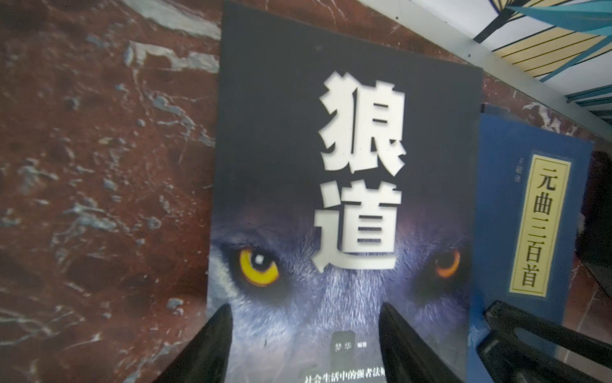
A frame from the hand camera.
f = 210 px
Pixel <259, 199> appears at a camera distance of 98 mm.
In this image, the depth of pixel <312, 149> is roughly 104 mm.
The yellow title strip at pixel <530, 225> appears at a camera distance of 144 mm.
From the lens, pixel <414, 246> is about 120 mm away.
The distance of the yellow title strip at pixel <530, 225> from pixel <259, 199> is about 180 mm.
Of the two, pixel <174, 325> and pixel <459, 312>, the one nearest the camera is pixel <174, 325>.
